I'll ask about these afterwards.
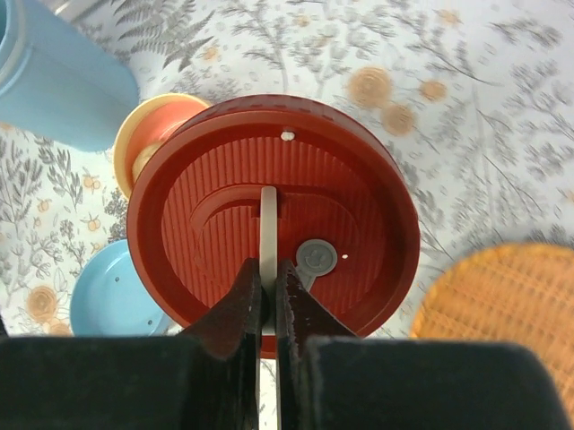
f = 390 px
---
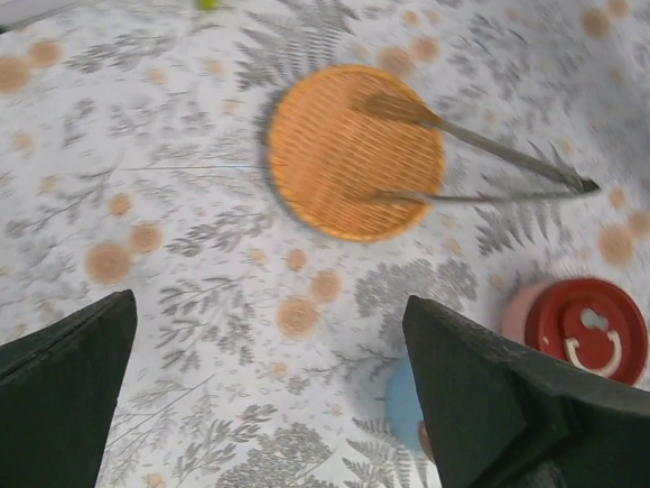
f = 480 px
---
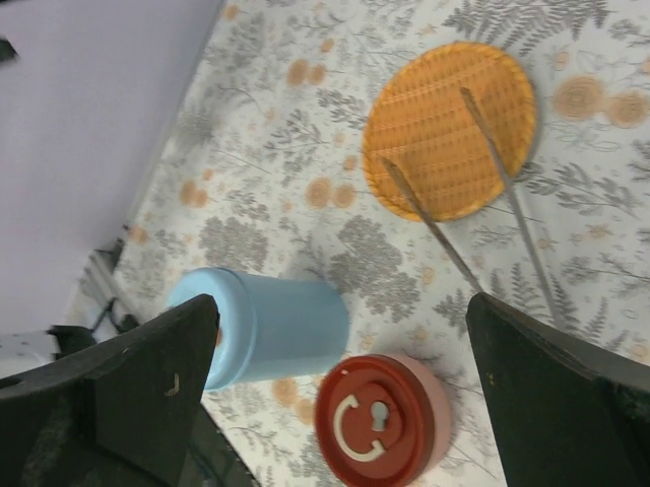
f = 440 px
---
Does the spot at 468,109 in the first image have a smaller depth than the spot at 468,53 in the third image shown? yes
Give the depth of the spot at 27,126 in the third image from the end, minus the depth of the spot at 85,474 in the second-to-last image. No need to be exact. 22 cm
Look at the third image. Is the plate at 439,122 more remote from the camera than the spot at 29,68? no
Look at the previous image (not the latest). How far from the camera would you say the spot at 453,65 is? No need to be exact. 54 cm
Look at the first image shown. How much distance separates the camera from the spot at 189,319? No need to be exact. 17 cm
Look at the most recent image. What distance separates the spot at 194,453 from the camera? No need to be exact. 60 cm
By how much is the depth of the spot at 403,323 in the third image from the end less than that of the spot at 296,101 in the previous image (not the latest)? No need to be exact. 13 cm
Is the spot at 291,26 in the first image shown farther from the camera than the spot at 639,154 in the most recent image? yes
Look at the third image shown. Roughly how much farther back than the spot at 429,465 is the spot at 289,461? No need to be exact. 15 cm
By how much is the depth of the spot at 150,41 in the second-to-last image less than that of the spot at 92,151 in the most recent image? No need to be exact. 35 cm
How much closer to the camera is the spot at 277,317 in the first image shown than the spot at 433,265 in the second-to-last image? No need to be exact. 41 cm
